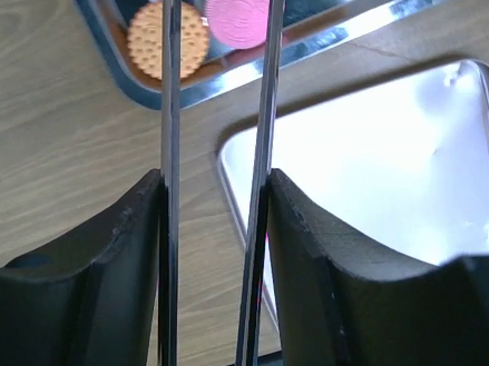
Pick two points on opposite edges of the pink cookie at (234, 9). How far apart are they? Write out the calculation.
Physical span ~ 3.8 cm
Opposite edges: (204, 8), (267, 12)
Span in pixels = sqrt((267 - 204)**2 + (12 - 8)**2) = 63 px
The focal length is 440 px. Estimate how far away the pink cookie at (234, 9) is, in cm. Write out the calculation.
Distance from the camera = focal length * physical span / span in pixels = 440 * 3.8 / 63 = 26.5 cm
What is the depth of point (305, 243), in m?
0.086
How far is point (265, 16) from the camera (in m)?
0.261
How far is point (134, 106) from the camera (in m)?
0.284
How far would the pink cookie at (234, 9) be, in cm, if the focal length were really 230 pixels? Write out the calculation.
Distance from the camera = focal length * physical span / span in pixels = 230 * 3.8 / 63 = 13.9 cm
